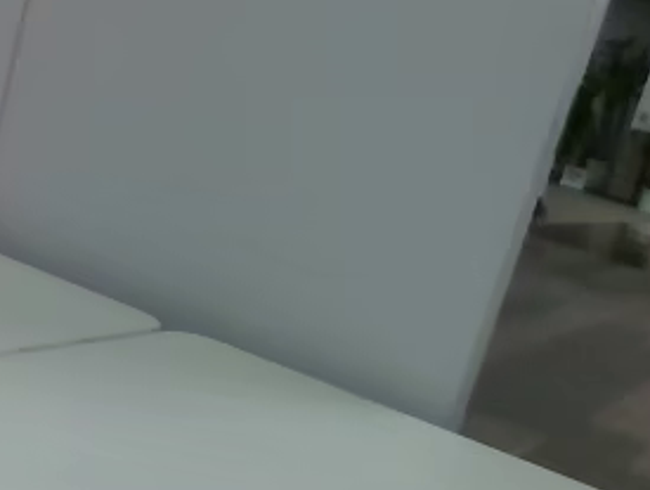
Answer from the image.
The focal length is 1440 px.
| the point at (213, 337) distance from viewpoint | 97.4 cm |
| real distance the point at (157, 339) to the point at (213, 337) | 7.5 cm |
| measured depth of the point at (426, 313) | 92.0 cm |
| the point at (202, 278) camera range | 97.4 cm |
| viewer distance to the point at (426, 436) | 86.0 cm |
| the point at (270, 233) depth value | 95.5 cm |
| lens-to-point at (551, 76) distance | 88.7 cm |
